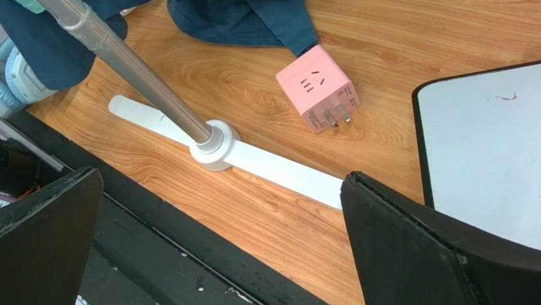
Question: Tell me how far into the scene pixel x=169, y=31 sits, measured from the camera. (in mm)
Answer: 612 mm

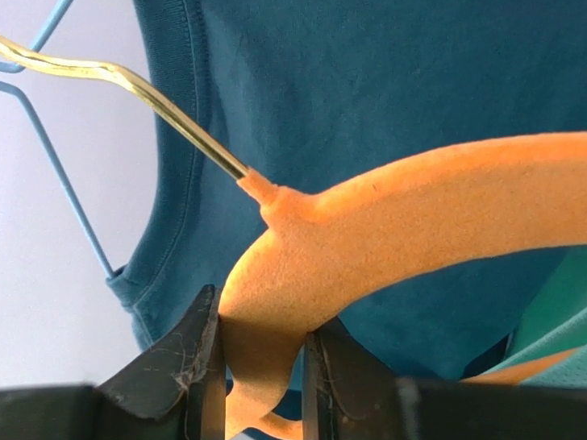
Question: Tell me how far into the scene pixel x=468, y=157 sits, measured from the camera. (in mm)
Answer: 95 mm

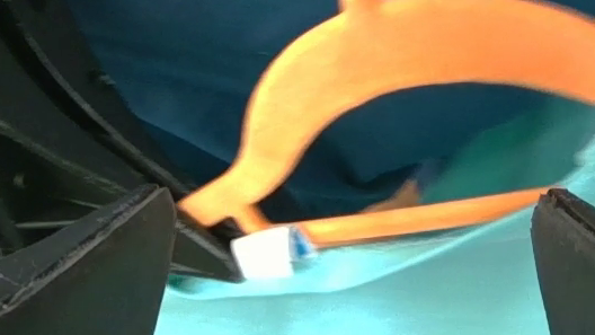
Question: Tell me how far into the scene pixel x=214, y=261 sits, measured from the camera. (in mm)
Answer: 245 mm

